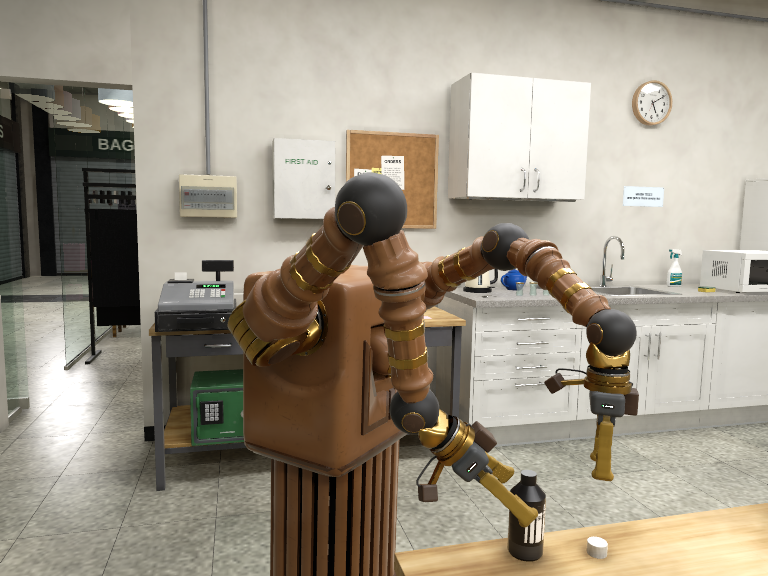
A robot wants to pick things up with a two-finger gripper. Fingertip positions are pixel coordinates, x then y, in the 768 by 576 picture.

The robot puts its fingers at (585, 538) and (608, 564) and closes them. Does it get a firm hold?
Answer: Yes

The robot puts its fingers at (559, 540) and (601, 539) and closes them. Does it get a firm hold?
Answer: No

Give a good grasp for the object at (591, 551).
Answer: [[580, 547], [614, 555]]

